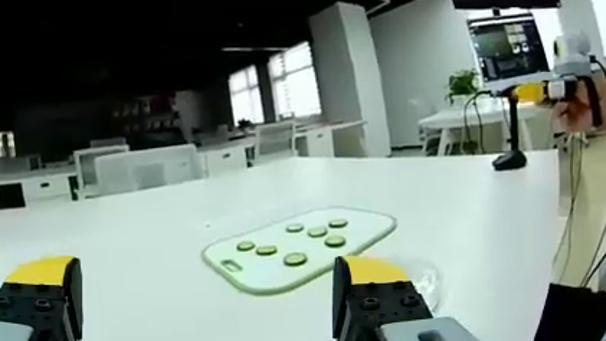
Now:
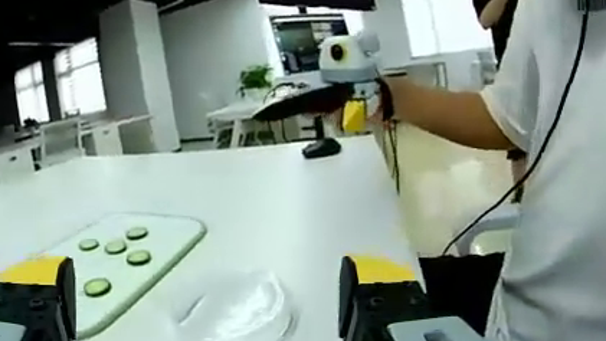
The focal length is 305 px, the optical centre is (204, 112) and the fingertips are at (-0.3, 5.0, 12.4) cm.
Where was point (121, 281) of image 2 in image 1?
[316, 256]
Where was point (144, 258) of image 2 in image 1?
[340, 242]
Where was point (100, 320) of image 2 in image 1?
[293, 281]
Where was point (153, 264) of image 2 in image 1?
[346, 247]
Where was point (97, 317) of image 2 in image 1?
[291, 279]
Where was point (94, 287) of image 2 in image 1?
[293, 258]
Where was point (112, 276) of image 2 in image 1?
[310, 253]
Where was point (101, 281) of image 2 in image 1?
[299, 255]
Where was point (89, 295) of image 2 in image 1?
[288, 264]
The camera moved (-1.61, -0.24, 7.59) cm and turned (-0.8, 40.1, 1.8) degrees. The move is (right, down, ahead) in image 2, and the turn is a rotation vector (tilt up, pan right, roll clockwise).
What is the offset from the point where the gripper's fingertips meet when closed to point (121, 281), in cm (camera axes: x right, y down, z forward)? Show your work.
In image 1: (316, 256)
Lens distortion: too large to triangulate
Depth ≈ 29.3 cm
Right of the camera ≈ -9.3 cm
Down from the camera ≈ 18.8 cm
From the fingertips = (right, down, depth) − fingertips = (-9.3, 18.8, 29.3) − (-0.3, 5.0, 12.4) = (-9.0, 13.8, 16.9) cm
Between the fingers? no
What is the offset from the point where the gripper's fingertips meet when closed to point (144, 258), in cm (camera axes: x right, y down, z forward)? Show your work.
In image 1: (340, 242)
Lens distortion: large, but it has little effect on this depth
Without the rotation = (340, 242) rotated by (0.8, -40.1, -1.8) degrees = (120, 229)
Parallax in y = 229 − 258 = -29 px
Pixels from centre = 229 − 112 = 117 px
Depth = (focal length × move down − pixels from centre × move ahead) ÷ parallax = (305 × (-0.24) − 117 × 7.59) ÷ (-29) = (-73.2 − 888.03) ÷ (-29) = -961.23 ÷ (-29) = 33.1 cm
Right of the camera ≈ -7.2 cm
Down from the camera ≈ 17.5 cm
From the fingertips = (right, down, depth) − fingertips = (-7.2, 17.5, 33.1) − (-0.3, 5.0, 12.4) = (-6.9, 12.5, 20.7) cm
Between the fingers? no
